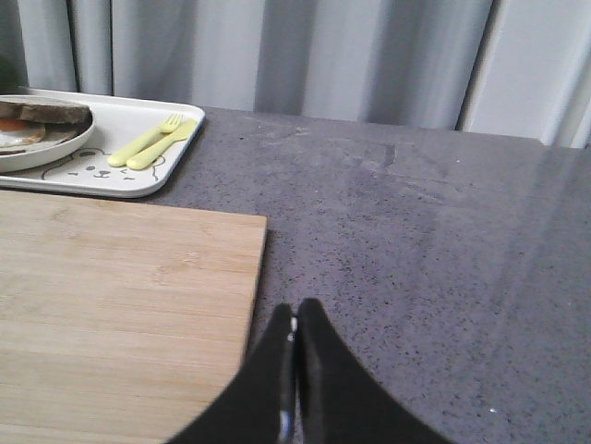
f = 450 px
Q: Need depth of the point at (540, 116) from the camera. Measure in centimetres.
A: 69.7 centimetres
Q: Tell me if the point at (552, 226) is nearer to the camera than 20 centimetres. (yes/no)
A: No
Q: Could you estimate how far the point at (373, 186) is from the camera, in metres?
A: 0.525 metres
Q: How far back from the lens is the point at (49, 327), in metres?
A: 0.278 metres
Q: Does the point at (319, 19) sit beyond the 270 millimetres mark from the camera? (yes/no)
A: Yes
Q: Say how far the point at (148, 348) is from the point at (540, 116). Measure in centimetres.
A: 66.7 centimetres
